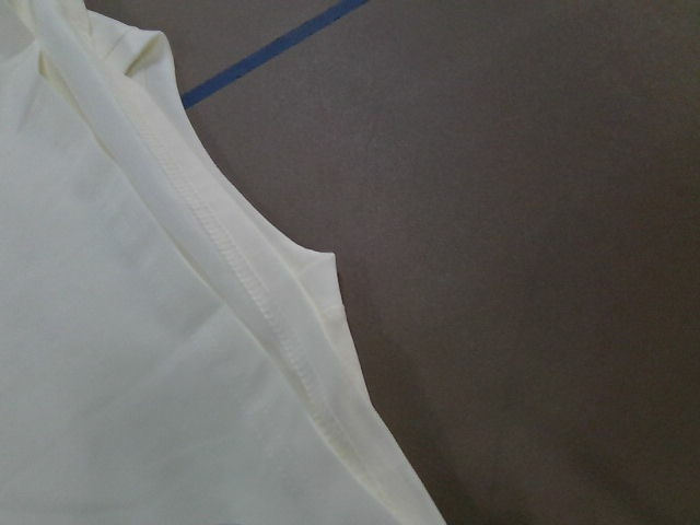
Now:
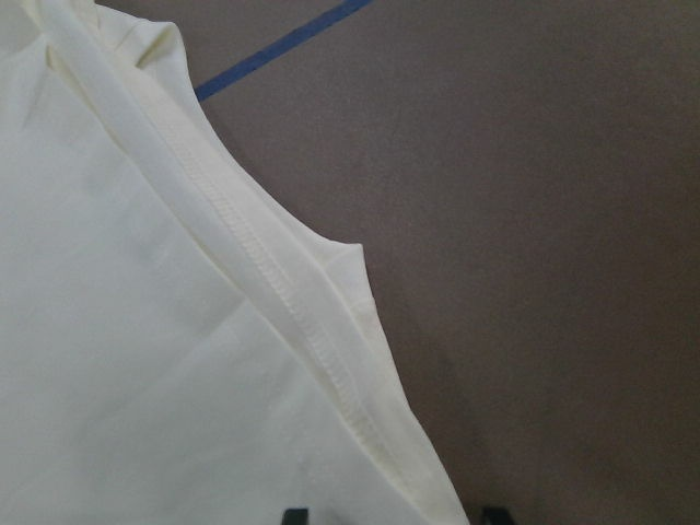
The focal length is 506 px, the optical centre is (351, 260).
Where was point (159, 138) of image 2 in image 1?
[145, 146]
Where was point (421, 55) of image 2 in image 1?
[398, 64]
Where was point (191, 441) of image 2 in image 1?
[174, 435]
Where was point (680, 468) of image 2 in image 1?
[625, 462]
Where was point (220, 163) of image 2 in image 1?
[203, 171]
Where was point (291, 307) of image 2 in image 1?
[267, 310]
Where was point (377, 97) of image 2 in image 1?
[355, 106]
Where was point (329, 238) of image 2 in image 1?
[305, 247]
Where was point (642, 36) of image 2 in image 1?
[610, 46]
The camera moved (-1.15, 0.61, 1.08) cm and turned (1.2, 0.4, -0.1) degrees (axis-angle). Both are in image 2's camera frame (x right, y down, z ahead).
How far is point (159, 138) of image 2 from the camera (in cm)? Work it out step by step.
Same point in image 1: (145, 146)
Lens distortion: small
Corrected for the turn = (145, 146) rotated by (-1.2, -0.4, 0.1) degrees = (142, 156)
Disparity in y = 156 − 138 = 18 px
Pixels from centre = 156 − 260 = -104 px
Depth = (focal length × move down − pixels from centre × move ahead) / disparity = (506 × 0.61 − (-104) × 1.08) / 18 = (308.66 − (-112.32)) / 18 = 420.98 / 18 = 23.4 cm
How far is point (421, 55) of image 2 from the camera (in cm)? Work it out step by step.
Same point in image 1: (398, 64)
Lens distortion: small
Corrected for the turn = (398, 64) rotated by (-1.2, -0.4, 0.1) degrees = (394, 76)
Disparity in x = 394 − 421 = -27 px
Pixels from centre = 394 − 351 = 43 px
Depth = (focal length × move right − pixels from centre × move ahead) / disparity = (506 × (-1.15) − 43 × 1.08) / (-27) = (-581.9 − 46.44) / (-27) = -628.34 / (-27) = 23.3 cm
